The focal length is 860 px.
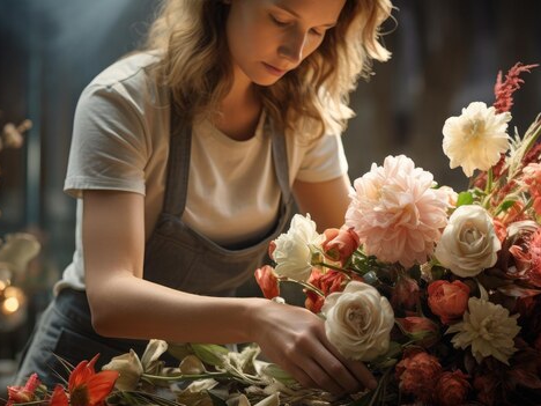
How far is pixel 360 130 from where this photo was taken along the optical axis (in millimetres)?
2727

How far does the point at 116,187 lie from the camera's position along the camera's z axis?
1259 mm

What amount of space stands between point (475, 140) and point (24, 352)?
101 cm

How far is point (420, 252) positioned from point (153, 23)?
0.85 metres

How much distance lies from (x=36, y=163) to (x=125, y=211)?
2.39 metres

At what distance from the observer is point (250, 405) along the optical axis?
1.00m

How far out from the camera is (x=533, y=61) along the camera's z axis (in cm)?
244

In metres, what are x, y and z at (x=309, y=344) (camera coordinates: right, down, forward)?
(0.04, 0.15, 0.95)

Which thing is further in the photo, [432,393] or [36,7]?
[36,7]

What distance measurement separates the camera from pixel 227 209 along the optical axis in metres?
1.50

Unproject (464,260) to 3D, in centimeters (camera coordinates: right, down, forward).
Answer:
(20, 6, 90)

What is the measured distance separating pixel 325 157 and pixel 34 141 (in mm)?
2156

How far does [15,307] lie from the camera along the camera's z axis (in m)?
2.24

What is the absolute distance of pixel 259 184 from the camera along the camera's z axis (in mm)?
1557

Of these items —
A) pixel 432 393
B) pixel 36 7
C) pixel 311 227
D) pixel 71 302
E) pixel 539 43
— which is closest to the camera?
pixel 432 393

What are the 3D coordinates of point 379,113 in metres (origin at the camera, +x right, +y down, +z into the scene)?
(0.34, -0.28, 2.73)

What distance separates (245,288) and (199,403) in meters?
0.80

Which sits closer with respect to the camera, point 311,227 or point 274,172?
point 311,227

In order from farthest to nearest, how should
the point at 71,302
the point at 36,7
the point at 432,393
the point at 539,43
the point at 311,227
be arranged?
the point at 36,7 → the point at 539,43 → the point at 71,302 → the point at 311,227 → the point at 432,393

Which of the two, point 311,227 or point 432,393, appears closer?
point 432,393

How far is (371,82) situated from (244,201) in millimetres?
1281

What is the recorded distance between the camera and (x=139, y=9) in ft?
9.90

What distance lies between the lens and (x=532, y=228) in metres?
0.95
